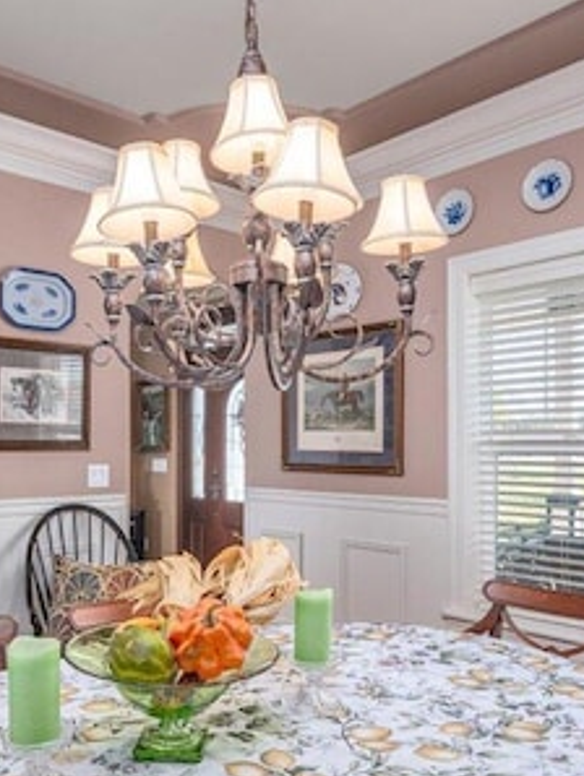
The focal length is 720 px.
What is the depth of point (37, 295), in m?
3.203
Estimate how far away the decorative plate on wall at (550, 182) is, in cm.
272.2
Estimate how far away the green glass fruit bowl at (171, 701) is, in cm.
115.7
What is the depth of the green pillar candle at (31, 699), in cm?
102.1
